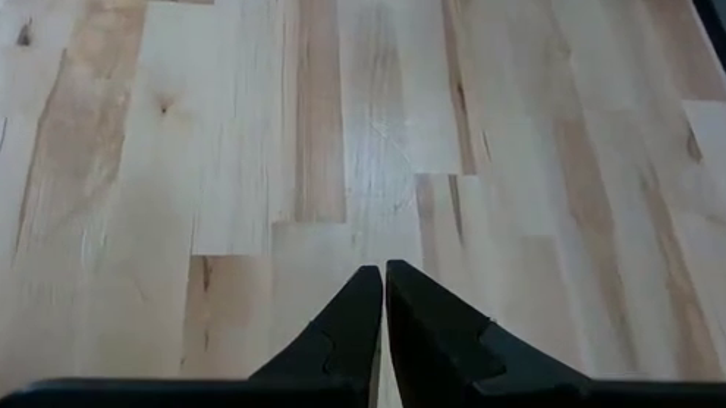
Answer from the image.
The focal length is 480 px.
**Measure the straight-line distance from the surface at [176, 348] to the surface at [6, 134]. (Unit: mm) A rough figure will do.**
160

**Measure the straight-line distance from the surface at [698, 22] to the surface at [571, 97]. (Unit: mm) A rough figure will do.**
167

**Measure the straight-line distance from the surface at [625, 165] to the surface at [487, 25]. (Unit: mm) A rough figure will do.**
143

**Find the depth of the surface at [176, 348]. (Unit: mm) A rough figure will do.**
235

